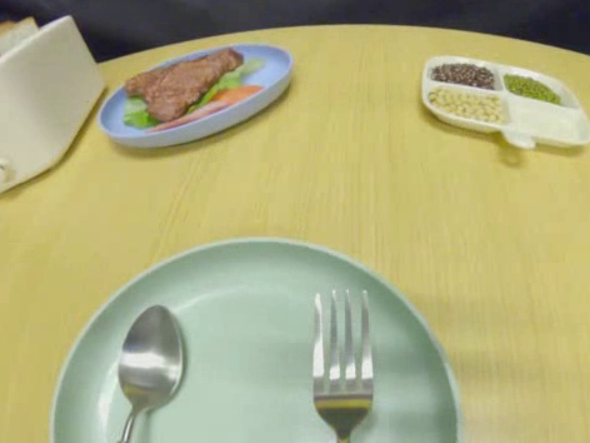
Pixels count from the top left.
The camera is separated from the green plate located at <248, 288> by 22.2 centimeters.
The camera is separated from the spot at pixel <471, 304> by 20.6 centimeters.
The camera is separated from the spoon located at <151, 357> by 19.4 centimeters.
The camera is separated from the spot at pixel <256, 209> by 28.5 centimeters.
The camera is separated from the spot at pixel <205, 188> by 31.1 centimeters.
